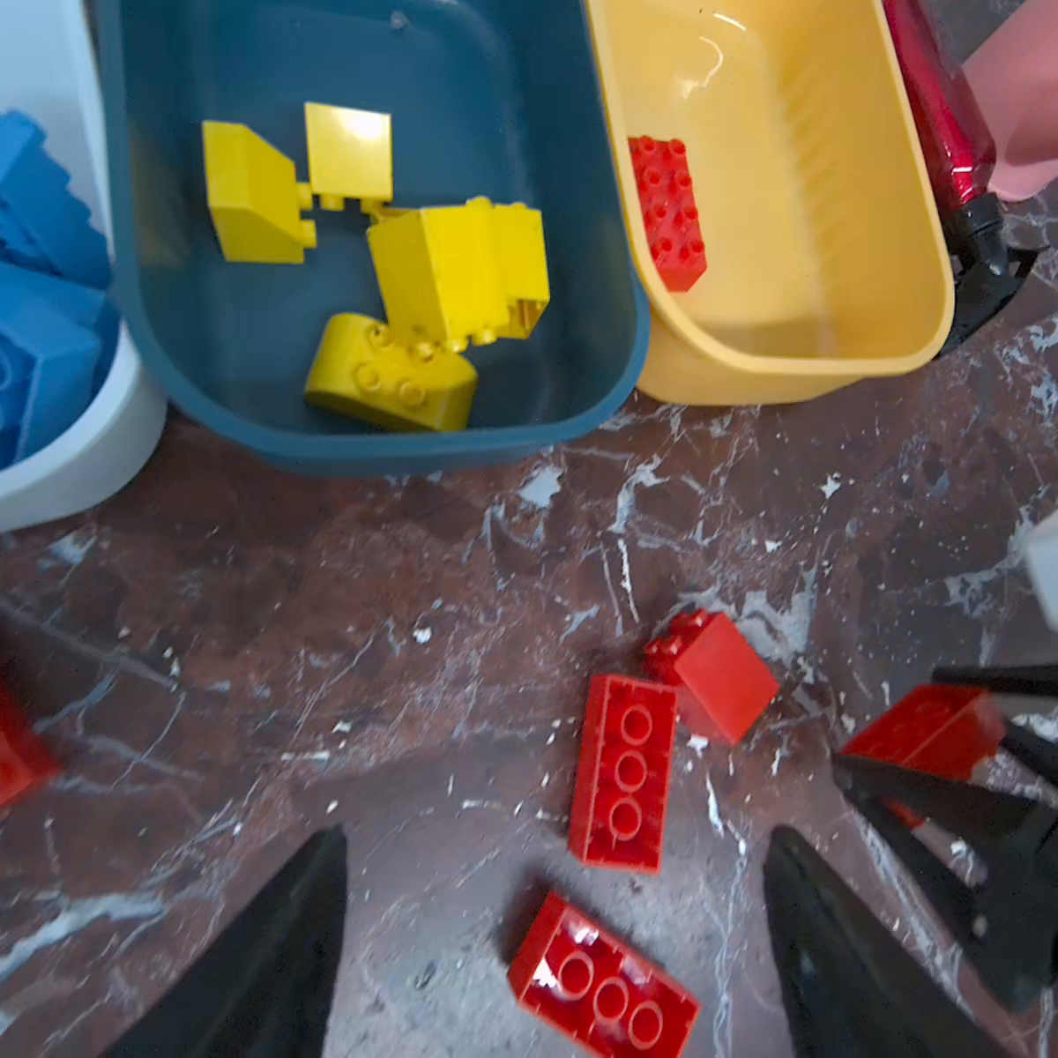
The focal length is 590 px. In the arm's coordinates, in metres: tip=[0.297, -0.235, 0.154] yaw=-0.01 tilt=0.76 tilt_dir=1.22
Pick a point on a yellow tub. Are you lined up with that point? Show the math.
Yellow tub: pixel (818, 306)
Going straight down, the gripper lands at: (434, 764)
Error right in the image: about 0.197 m
Error up in the image: about 0.214 m
Image right, in the arm's axes = (cos(yaw), sin(yaw)) = (cos(-0.01), sin(-0.01)) = (1.000, -0.010)
Image up, in the arm's axes = (-sin(yaw), cos(yaw)) = (0.010, 1.000)
Move = error right * image right + error up * image up = 0.197 * (1.000, -0.010) + 0.214 * (0.010, 1.000) = (0.199, 0.212) m
New position = tip + move = (0.297, -0.235) + (0.199, 0.212) = (0.496, -0.023) m
Distance to move = sqrt(0.199^2 + 0.212^2) = 0.291 m
Lined up (within 0.02 m)? 0.291 >= 0.02, so no
